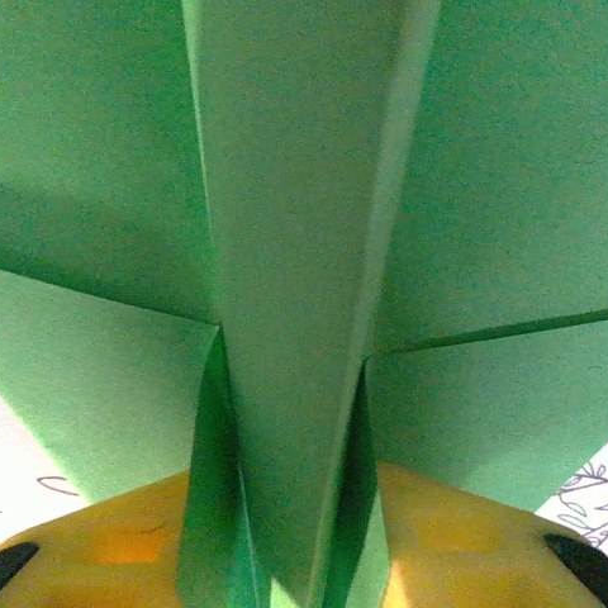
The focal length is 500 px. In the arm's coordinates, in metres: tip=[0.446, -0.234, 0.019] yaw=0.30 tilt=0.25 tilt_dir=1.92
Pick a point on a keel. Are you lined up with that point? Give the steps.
Keel: pixel (295, 380)
Where the gripper would land: (289, 485)
Gap right in the picture ≈ 0.001 m
Gap up in the picture ≈ 0.025 m
Picture right, in the arm's axes = (cos(yaw), sin(yaw)) = (cos(0.30), sin(0.30)) = (0.955, 0.296)
Picture up, in the arm's axes = (-sin(yaw), cos(yaw)) = (-0.296, 0.955)
Move = gap right * picture right + gap up * picture up = 0.001 * (0.955, 0.296) + 0.025 * (-0.296, 0.955) = (-0.006, 0.024) m
New position = tip + move = (0.446, -0.234) + (-0.006, 0.024) = (0.440, -0.210) m
Distance to move = sqrt((-0.006)^2 + 0.024^2) = 0.025 m
Lined up (within 0.02 m)? 0.025 >= 0.02, so no
